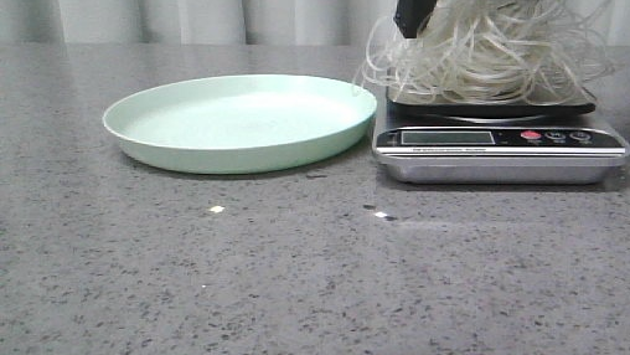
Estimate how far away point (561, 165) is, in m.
0.33
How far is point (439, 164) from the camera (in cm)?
33.3
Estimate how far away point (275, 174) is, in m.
0.36
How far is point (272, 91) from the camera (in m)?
0.51
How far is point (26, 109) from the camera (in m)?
0.81
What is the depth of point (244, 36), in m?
0.81
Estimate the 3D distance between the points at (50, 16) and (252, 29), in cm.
28.4
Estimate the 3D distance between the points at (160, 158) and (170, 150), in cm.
1.1
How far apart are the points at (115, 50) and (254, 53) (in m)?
0.17
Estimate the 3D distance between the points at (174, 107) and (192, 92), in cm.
2.1
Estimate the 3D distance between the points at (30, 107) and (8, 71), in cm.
5.1
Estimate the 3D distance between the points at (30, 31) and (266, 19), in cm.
30.7
